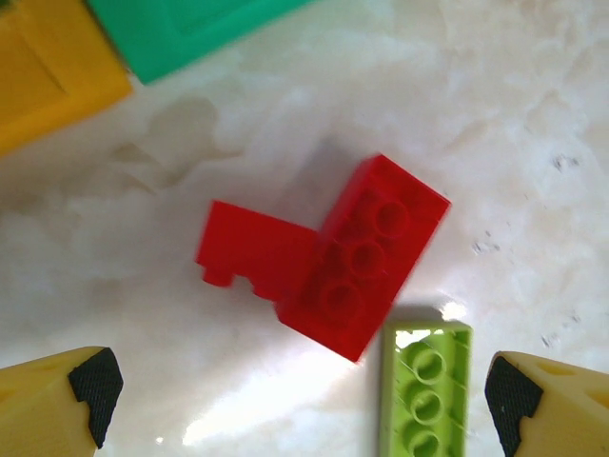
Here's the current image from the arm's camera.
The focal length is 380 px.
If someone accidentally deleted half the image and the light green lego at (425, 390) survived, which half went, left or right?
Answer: left
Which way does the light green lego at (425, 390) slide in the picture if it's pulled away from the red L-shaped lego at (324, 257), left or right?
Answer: right
